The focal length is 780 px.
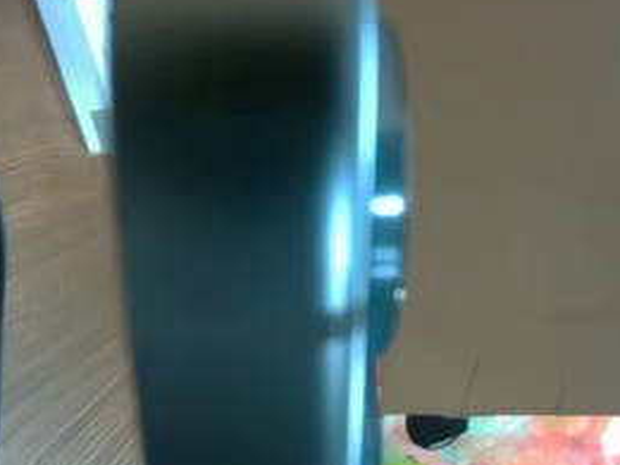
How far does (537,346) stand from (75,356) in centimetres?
64.7

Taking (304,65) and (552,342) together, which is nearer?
(304,65)

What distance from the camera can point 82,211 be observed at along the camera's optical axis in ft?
1.485

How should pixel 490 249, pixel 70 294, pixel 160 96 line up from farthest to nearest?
1. pixel 490 249
2. pixel 70 294
3. pixel 160 96

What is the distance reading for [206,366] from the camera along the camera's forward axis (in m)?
0.049

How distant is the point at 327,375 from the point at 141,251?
1.4cm

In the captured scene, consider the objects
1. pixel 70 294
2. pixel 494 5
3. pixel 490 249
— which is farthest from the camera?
pixel 490 249

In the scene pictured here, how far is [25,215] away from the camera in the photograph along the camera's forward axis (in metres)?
0.396

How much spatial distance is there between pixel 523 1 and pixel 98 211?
540 mm

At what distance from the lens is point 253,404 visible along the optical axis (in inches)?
1.96

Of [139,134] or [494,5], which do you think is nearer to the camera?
[139,134]

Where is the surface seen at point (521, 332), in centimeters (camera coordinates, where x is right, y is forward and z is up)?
(25.3, 93.1, -12.2)

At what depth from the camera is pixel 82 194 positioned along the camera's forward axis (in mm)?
454

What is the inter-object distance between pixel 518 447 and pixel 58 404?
241.5 cm

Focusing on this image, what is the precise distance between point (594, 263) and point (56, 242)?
664 millimetres

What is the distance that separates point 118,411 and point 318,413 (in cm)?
46.9

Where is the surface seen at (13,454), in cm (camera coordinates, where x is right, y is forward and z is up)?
(-14.9, 37.4, -11.1)

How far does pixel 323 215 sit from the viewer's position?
47mm

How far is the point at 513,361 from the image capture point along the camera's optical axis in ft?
3.102

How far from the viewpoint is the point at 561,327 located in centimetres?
92.4

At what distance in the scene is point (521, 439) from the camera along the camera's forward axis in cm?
258.4

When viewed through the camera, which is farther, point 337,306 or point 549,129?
point 549,129

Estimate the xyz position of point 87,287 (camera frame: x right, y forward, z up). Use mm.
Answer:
(-133, 456, -33)
